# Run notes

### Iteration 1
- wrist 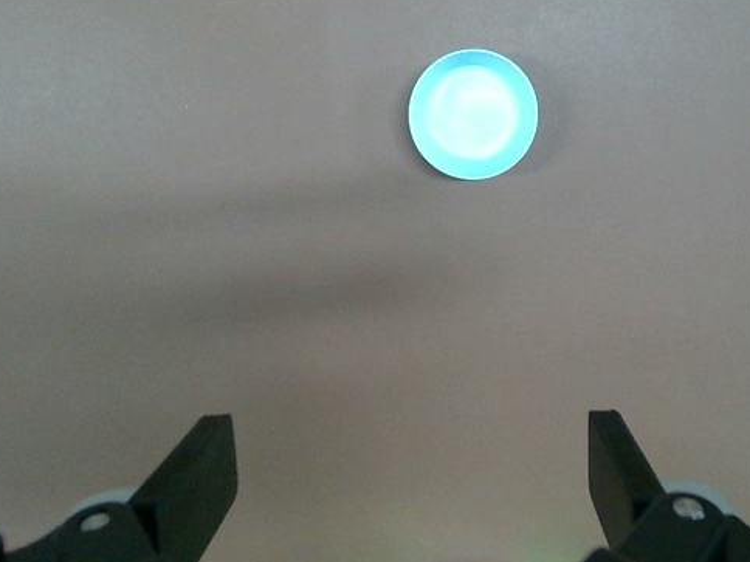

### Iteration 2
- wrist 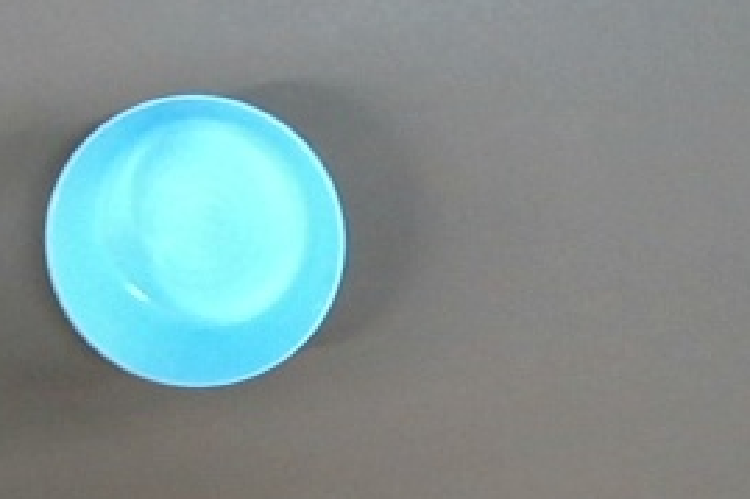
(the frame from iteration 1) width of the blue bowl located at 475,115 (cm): 12.5
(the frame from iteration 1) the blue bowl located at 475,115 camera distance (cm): 59.0
